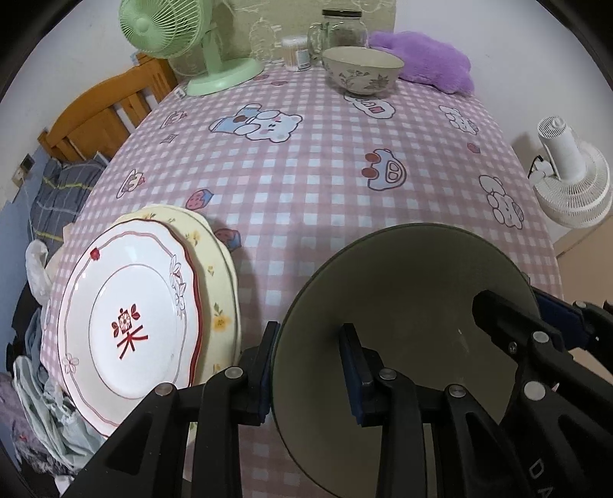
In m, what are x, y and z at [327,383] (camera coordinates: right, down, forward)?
(0.009, 0.056, 0.105)

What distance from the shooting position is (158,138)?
0.28 m

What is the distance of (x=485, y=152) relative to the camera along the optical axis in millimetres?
241

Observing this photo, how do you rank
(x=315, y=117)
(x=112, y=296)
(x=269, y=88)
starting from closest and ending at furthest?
(x=112, y=296) → (x=315, y=117) → (x=269, y=88)

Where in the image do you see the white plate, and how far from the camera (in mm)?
(130,310), 152 mm

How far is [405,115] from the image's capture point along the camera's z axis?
0.27m

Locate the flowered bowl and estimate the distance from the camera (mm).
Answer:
(362, 69), 218 mm

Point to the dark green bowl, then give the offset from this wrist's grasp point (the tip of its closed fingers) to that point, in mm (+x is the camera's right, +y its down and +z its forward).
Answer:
(402, 326), offset (52, -2, -10)

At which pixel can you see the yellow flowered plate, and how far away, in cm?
[215, 268], 14.6 cm

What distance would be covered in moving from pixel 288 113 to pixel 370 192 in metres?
0.18

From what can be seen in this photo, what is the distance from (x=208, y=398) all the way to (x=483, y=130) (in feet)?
1.55

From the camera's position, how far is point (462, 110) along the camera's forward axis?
0.29 m

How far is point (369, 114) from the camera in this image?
0.27 meters

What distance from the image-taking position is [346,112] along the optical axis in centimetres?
27.0

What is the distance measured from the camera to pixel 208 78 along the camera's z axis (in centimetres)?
33.2

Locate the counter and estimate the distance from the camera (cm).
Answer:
[306,184], 22.0 cm

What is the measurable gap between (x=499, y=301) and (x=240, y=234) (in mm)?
197

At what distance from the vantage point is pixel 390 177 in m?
0.22

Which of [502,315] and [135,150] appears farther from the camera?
[135,150]

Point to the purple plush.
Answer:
(425, 59)

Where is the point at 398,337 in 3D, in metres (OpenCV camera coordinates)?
(0.050, 0.039, 0.122)

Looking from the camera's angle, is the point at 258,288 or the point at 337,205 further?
the point at 337,205

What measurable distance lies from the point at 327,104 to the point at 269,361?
1.108 feet
